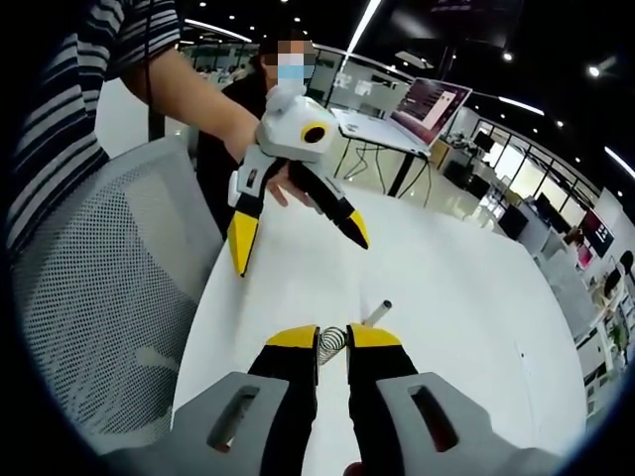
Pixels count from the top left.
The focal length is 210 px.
Q1. How far is pixel column 452, row 297 from where the picture was taken?
[A] 33.2 cm
[B] 18.0 cm
[C] 9.7 cm
[D] 5.3 cm
A1. A

Q2. Tell me how far it is between pixel column 467, row 231 and pixel column 457, row 154.
[A] 449.5 cm
[B] 682.0 cm
[C] 1034.6 cm
[D] 1569.6 cm
A2. A

Q3. Which is farther away in this picture, pixel column 457, row 154 or pixel column 280, row 147?
[A] pixel column 280, row 147
[B] pixel column 457, row 154
A3. B

